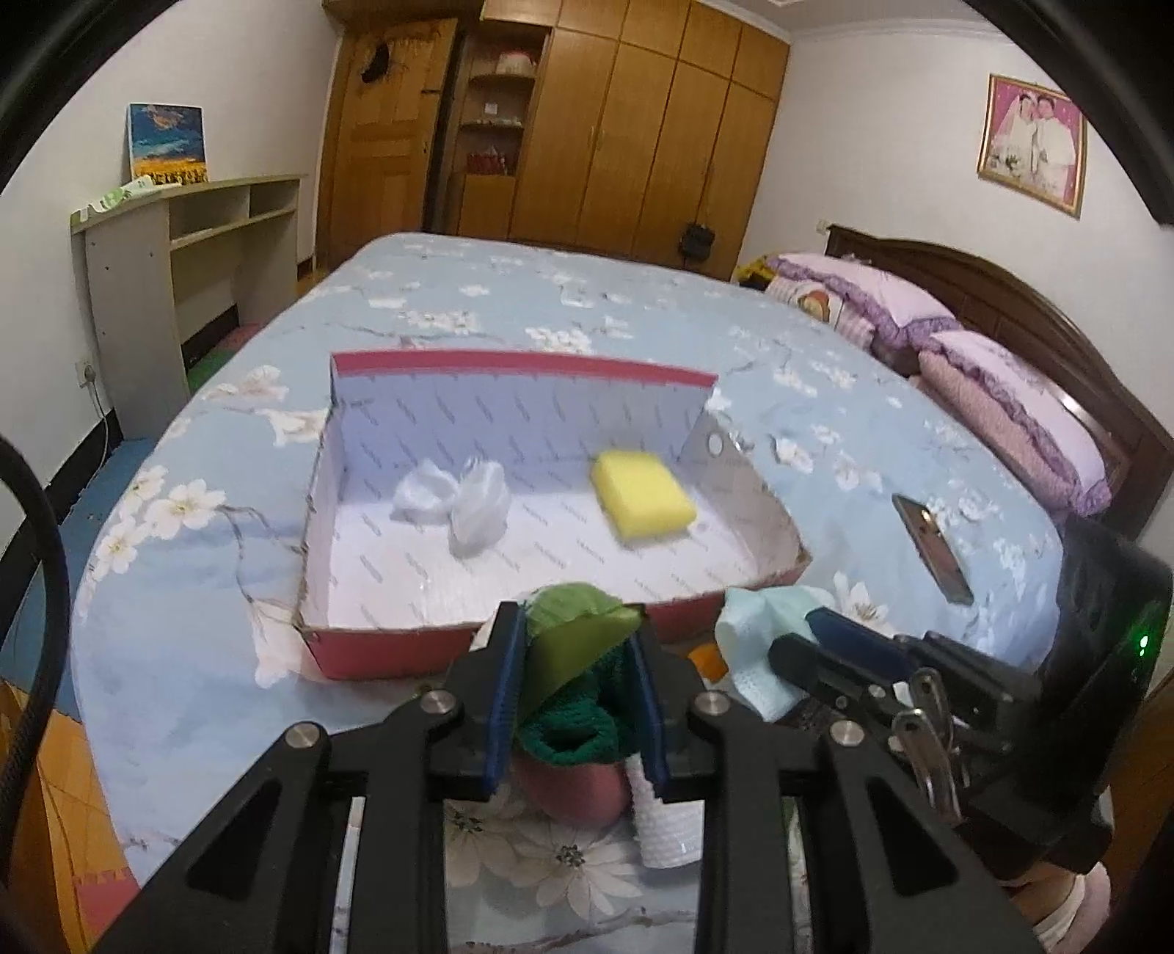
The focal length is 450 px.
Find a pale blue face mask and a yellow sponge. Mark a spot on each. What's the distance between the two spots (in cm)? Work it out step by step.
Pale blue face mask: pixel (748, 624), depth ≈ 15.4 cm
Yellow sponge: pixel (642, 495), depth ≈ 30.0 cm
Difference across the image ≈ 5.3 cm
Depth difference = 30.0 - 15.4 = 14.6 cm
Total distance = √(difference across the image² + depth difference²) = √(5.3² + 14.6²) = 15.5 cm
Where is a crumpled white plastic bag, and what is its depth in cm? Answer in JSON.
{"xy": [461, 500], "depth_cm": 26.3}
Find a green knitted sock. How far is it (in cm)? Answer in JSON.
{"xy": [573, 734], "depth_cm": 10.1}
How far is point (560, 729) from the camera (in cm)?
10.2
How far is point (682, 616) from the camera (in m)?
0.221
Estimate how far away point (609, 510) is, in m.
0.302
